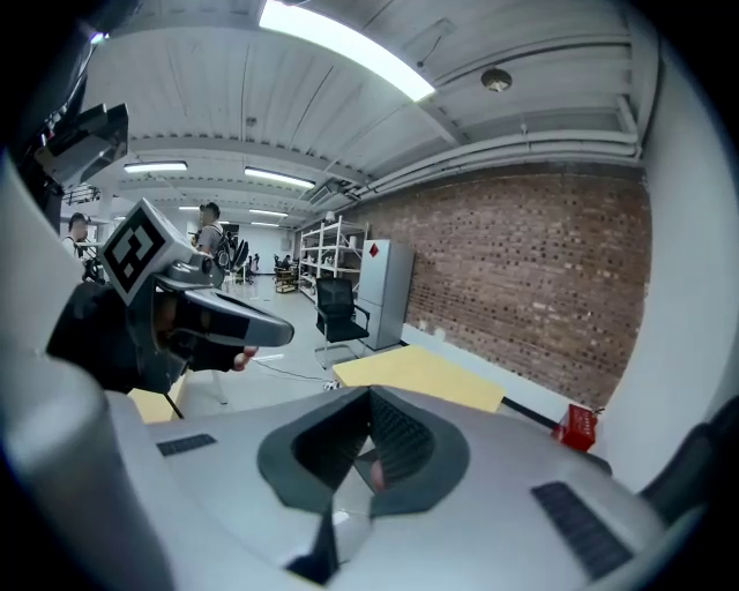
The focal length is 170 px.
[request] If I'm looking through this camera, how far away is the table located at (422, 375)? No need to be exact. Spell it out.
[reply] Seventy-five centimetres.
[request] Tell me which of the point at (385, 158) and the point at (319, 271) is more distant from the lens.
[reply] The point at (319, 271).
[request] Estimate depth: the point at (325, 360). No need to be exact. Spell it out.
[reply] One hundred eighty centimetres.
